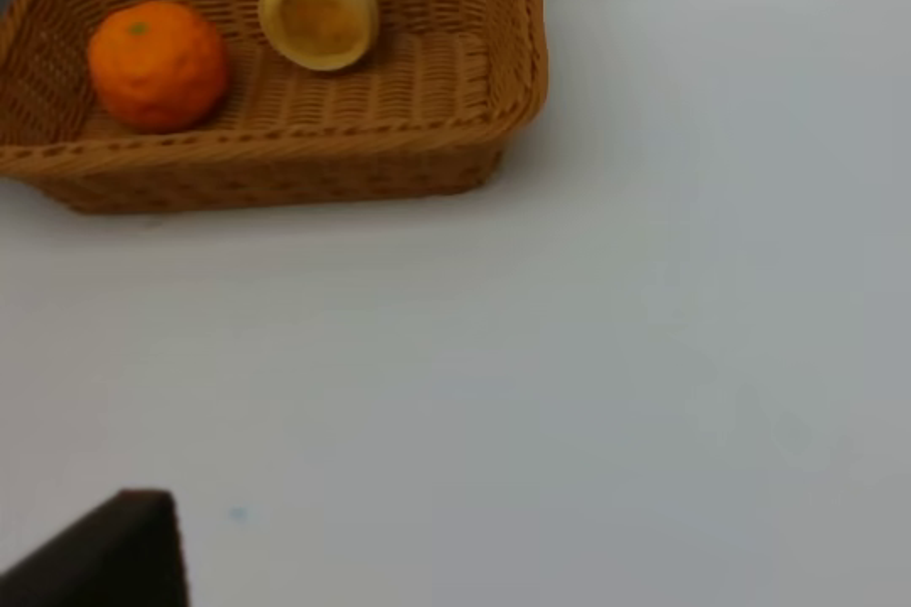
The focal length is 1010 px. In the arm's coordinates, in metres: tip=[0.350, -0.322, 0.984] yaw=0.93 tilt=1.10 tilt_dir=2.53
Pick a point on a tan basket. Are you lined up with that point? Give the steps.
Tan basket: pixel (522, 27)
Spot straight below the gripper: below the picture
Offset right in the picture ≈ -0.026 m
Offset up in the picture ≈ 0.395 m
Picture right, in the arm's axes = (cos(yaw), sin(yaw)) = (cos(0.93), sin(0.93)) = (0.598, 0.802)
Picture up, in the arm's axes = (-sin(yaw), cos(yaw)) = (-0.802, 0.598)
Move = offset right × picture right + offset up × picture up = -0.026 × (0.598, 0.802) + 0.395 × (-0.802, 0.598) = (-0.332, 0.215) m
New position = tip + move = (0.350, -0.322) + (-0.332, 0.215) = (0.018, -0.107) m
Length of the move = √((-0.332)² + 0.215²) = 0.396 m
Lined up (within 0.02 m)? 0.396 ≥ 0.02, so no
